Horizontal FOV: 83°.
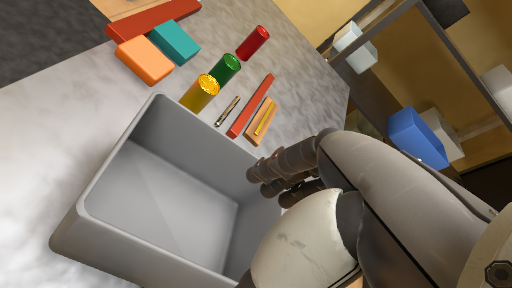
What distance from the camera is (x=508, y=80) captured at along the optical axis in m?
2.290

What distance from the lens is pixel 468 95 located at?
284.4 cm

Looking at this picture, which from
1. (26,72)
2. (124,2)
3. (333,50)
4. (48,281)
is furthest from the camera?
(333,50)

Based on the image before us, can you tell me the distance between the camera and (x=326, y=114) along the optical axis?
1.368 metres

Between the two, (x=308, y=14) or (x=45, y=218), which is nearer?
(x=45, y=218)

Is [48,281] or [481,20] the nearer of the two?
[48,281]

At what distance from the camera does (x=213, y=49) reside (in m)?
1.012

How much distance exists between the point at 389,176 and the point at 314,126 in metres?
1.182

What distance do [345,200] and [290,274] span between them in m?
0.024

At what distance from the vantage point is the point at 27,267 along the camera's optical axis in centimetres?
42.7

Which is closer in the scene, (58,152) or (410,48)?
(58,152)

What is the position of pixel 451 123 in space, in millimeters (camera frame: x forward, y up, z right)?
(3053, 217, 2072)

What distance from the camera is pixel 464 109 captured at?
2931 millimetres

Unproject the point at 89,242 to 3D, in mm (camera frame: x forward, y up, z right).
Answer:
(396, -135, -229)

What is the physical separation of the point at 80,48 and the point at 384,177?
189.3cm

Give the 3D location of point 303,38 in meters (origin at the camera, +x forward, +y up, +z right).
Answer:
(1.658, 0.607, 0.273)

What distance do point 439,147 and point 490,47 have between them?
1.064 metres

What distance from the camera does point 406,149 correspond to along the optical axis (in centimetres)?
220.1

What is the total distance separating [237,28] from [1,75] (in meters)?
1.057

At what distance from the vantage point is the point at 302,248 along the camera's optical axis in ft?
0.245

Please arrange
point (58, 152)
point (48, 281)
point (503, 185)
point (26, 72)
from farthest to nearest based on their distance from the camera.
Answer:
point (503, 185)
point (26, 72)
point (58, 152)
point (48, 281)

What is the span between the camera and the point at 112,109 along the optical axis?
2.108 ft

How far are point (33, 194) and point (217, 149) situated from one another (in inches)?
12.63
